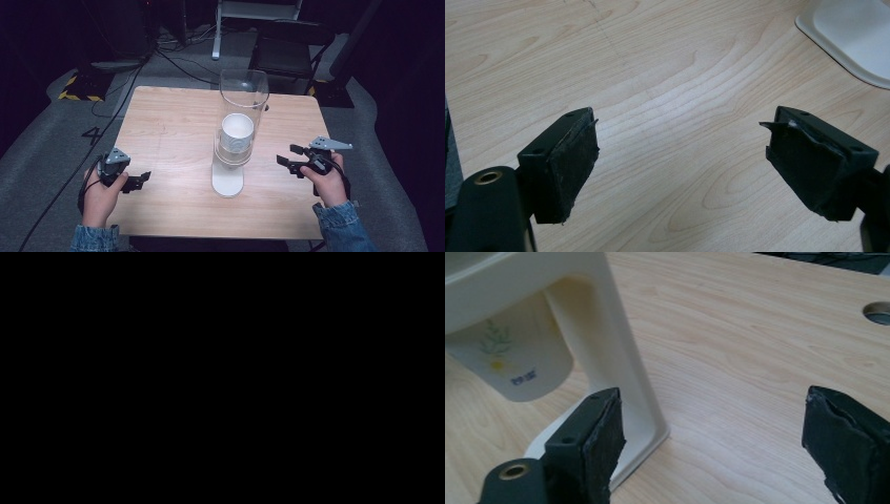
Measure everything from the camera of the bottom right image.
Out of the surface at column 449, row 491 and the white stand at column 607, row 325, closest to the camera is the white stand at column 607, row 325.
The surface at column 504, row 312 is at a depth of 15 cm.
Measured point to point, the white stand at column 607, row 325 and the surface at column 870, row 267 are 171 cm apart.
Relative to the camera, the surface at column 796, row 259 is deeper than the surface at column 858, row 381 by 130 cm.
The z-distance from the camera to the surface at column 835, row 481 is 8 cm.
